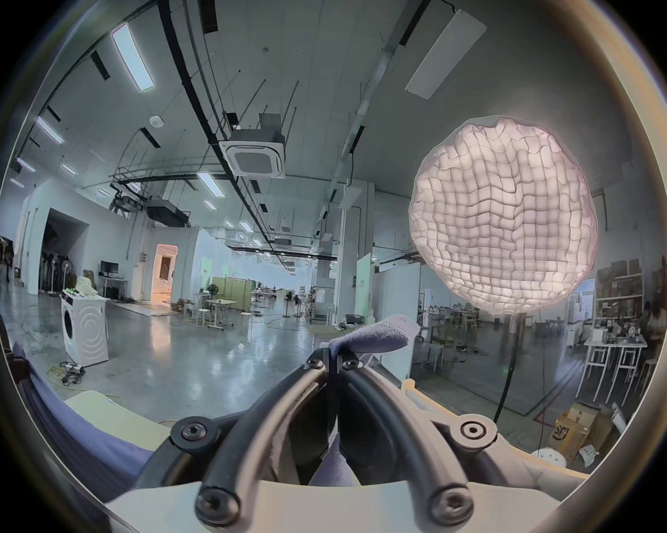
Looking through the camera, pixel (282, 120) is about 146.5 inches away.
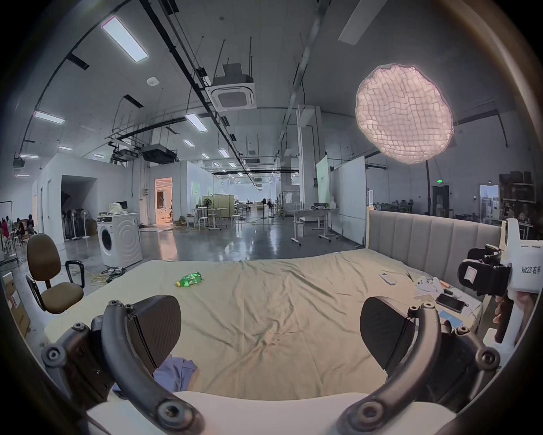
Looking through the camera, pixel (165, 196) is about 255.0 inches away.
